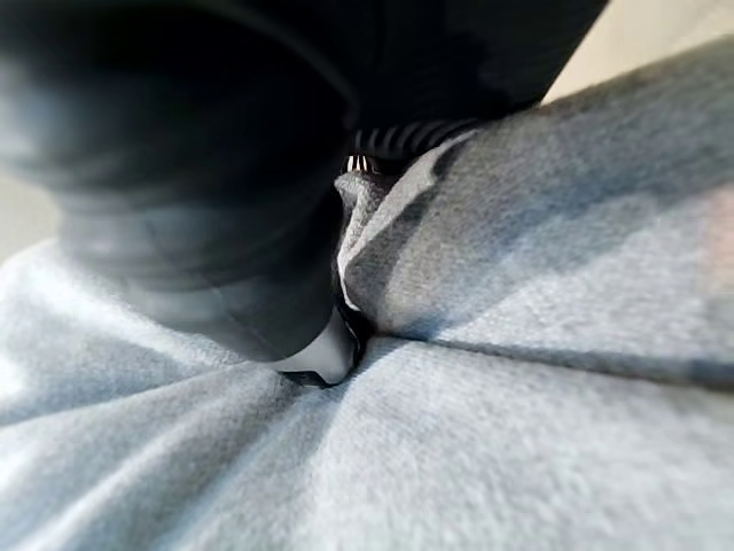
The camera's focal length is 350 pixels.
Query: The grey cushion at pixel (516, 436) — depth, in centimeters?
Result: Seen from the camera, the grey cushion at pixel (516, 436) lies at a depth of 6.4 centimeters.
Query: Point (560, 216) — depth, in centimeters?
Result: Seen from the camera, point (560, 216) lies at a depth of 6.8 centimeters.
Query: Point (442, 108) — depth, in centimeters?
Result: Seen from the camera, point (442, 108) lies at a depth of 7.0 centimeters.
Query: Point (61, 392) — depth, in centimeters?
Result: Seen from the camera, point (61, 392) lies at a depth of 9.1 centimeters.
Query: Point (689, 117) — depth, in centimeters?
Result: Seen from the camera, point (689, 117) lies at a depth of 5.3 centimeters.
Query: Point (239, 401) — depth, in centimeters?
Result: Seen from the camera, point (239, 401) lies at a depth of 8.5 centimeters.
